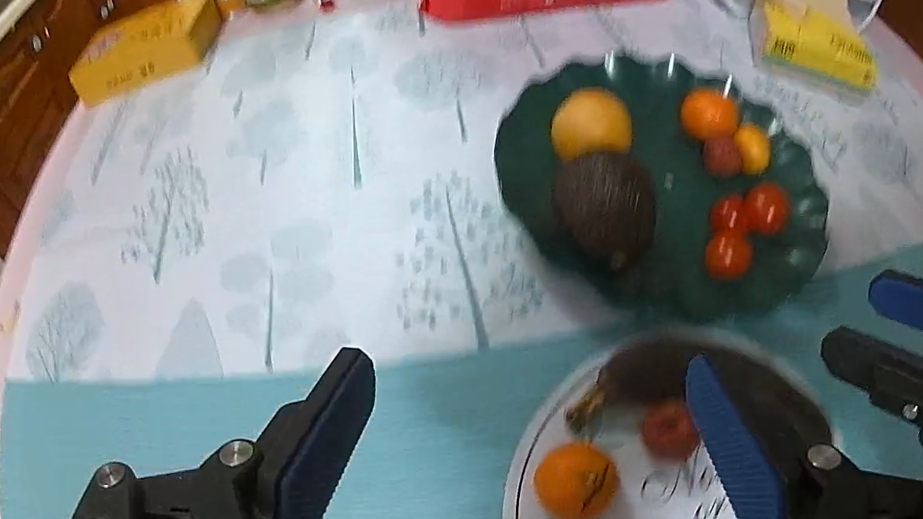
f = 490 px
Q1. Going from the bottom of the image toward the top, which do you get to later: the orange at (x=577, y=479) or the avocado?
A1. The avocado

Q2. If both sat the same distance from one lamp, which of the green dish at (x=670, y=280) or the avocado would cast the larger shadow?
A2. The green dish

